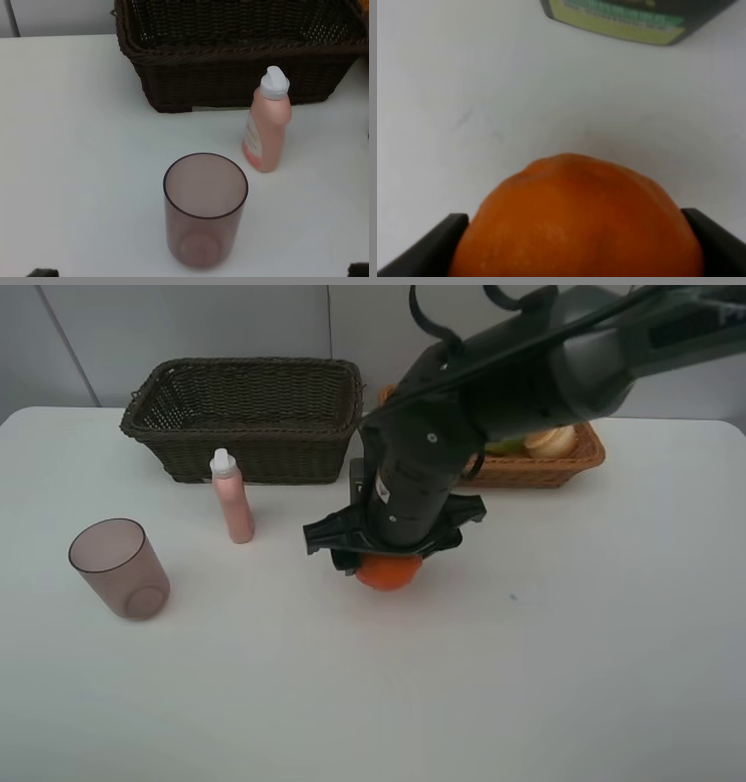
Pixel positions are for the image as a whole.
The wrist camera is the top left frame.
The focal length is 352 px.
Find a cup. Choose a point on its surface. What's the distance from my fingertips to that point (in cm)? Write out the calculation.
Where the fingertips would meet: pixel (203, 274), depth ≈ 11.7 cm
Cup: pixel (204, 211), depth ≈ 36.2 cm
Forward = object depth − fingertip depth = 36.2 − 11.7 = 24.5 cm
Right of the fingertips ≈ 1.3 cm
Down from the fingertips ≈ 1.8 cm
Distance = √(forward² + right² + down²) = √(24.5² + 1.3² + 1.8²) = 24.6 cm
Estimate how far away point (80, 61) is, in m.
0.566
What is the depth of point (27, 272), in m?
0.355
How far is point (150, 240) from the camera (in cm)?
38.2
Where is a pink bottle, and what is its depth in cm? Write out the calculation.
Location: (268, 128)
Edge pixels: (249, 114), (287, 124)
Span in the image = √((287 − 249)² + (124 − 114)²) = 39 px
True span ≈ 4.4 cm
Distance = focal length × true span / span in the image = 352 × 4.4 / 39 = 39.7 cm
